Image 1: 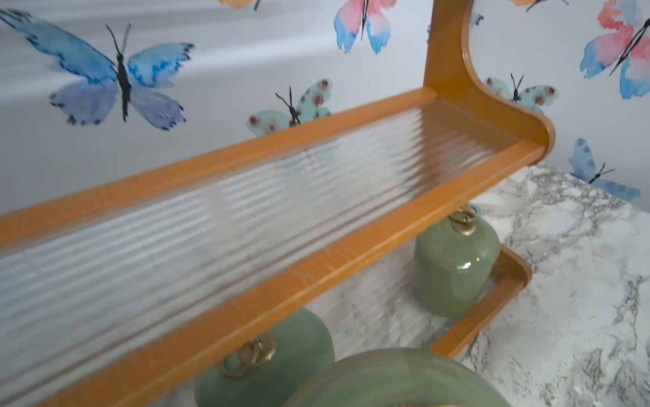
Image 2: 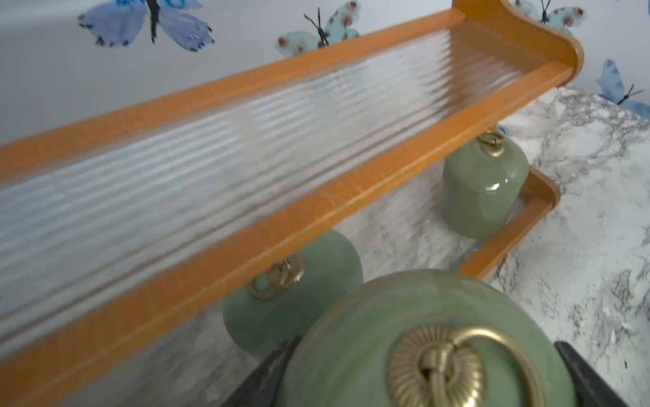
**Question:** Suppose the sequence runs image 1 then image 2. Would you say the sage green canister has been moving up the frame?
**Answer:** yes

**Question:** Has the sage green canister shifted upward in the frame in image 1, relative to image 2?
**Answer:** no

